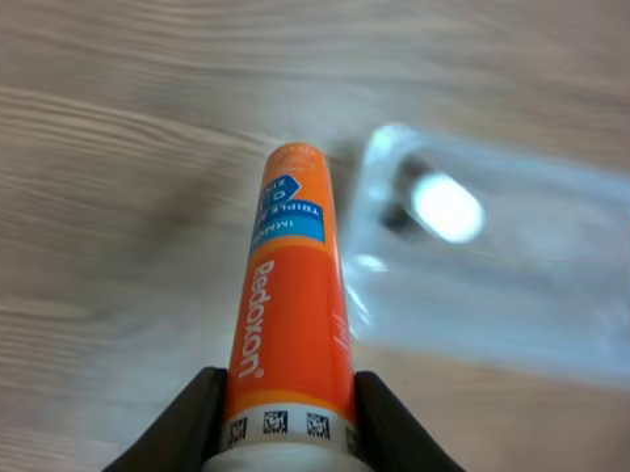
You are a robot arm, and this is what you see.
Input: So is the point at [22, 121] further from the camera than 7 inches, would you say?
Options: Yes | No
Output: Yes
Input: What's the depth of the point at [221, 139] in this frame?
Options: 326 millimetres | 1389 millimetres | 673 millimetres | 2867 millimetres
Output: 326 millimetres
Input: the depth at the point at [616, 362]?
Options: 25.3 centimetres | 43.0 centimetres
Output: 43.0 centimetres
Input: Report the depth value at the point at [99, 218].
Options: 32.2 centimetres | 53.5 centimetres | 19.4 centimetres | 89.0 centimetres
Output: 32.2 centimetres
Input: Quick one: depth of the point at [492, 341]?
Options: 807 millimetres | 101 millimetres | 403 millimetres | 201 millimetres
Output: 403 millimetres
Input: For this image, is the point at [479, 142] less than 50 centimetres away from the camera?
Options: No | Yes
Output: Yes
